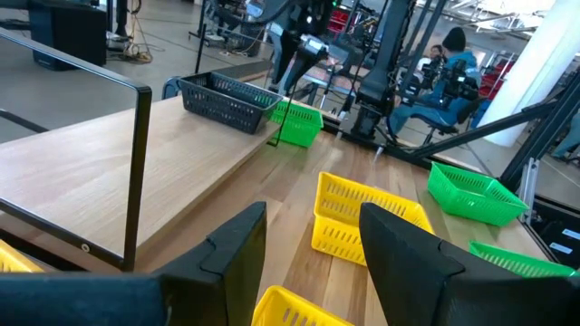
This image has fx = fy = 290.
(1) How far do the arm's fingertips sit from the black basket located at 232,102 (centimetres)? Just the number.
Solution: 40.9
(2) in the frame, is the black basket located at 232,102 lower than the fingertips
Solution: no
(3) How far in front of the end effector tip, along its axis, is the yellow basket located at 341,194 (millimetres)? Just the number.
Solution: 295
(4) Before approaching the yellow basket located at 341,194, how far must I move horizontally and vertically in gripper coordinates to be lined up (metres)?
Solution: right by 0.060, down by 0.131
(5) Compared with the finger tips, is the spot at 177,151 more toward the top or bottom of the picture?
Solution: top
